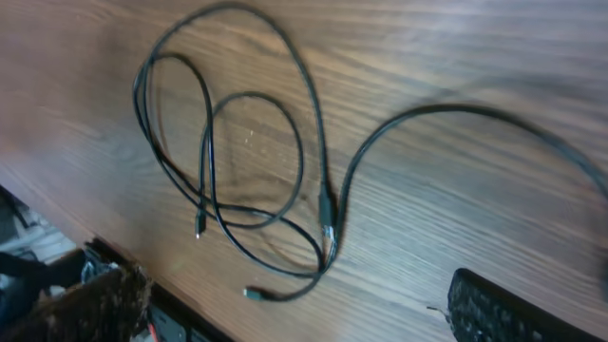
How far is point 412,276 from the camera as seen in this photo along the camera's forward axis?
0.788 feet

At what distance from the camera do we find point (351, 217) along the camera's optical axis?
0.827ft

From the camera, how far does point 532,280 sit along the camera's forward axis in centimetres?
19.8

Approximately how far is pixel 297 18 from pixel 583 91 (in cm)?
17.8

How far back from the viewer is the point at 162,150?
351mm

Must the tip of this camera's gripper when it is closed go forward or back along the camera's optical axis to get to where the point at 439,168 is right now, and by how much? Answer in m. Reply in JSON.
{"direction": "forward", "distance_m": 0.111}

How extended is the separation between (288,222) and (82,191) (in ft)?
1.311

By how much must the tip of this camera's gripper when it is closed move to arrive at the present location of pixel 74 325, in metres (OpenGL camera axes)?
(-0.050, 0.000, 0.027)

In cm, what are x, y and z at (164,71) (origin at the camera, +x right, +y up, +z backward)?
(-13.9, 9.9, -31.2)

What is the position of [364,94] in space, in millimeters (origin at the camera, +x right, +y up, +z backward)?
(44, 53, -217)

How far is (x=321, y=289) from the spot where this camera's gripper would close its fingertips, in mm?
214

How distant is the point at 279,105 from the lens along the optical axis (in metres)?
0.254

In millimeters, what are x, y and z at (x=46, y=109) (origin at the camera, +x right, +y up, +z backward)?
(-392, 92, -469)

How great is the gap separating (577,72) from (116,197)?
1.653 ft

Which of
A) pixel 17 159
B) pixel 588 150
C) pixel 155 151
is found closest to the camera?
pixel 588 150

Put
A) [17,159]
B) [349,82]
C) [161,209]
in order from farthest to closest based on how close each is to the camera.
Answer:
1. [17,159]
2. [161,209]
3. [349,82]

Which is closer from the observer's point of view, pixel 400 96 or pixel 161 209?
pixel 400 96

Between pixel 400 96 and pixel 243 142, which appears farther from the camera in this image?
pixel 243 142

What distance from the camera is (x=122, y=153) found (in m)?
0.397

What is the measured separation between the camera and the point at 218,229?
1.126 feet

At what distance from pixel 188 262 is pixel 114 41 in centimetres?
27.5

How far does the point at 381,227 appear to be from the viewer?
9.49 inches

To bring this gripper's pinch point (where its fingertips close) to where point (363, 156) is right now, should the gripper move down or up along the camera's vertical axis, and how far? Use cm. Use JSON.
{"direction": "up", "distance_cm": 4.5}

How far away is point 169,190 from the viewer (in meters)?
0.369

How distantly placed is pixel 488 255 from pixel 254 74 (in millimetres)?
222

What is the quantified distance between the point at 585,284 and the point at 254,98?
0.261 metres

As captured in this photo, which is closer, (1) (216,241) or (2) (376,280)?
(2) (376,280)
